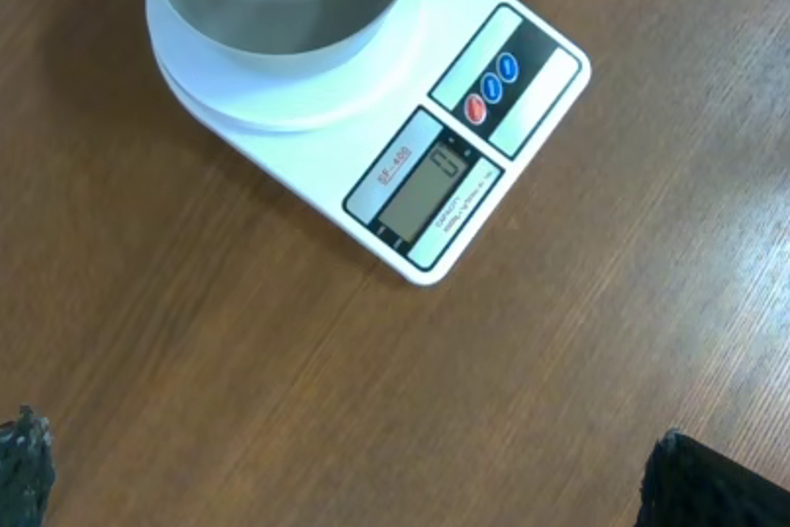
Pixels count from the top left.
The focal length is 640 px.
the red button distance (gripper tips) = 26 centimeters
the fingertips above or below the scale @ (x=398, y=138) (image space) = below
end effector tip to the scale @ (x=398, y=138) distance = 24 centimeters
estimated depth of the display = 32 centimeters
